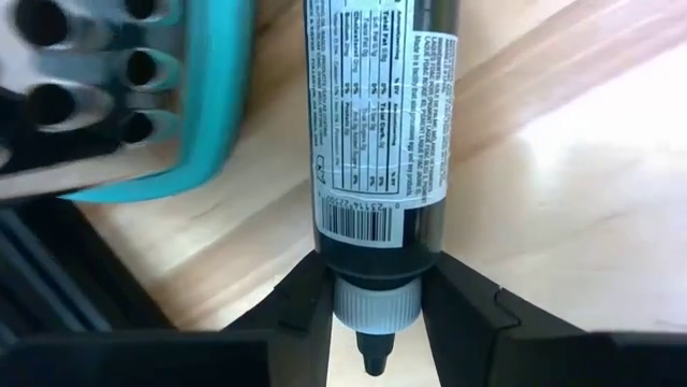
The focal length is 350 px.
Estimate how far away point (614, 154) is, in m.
0.091
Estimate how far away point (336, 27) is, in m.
0.069
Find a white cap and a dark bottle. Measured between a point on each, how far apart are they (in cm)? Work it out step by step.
White cap: pixel (377, 307), depth ≈ 8.7 cm
Dark bottle: pixel (382, 128), depth ≈ 7.2 cm
Difference in the image plane ≈ 4.2 cm
Depth difference = 8.7 - 7.2 = 1.5 cm
Straight-line distance = √(difference in the image plane² + depth difference²) = √(4.2² + 1.5²) = 4.5 cm
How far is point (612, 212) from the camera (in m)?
0.096
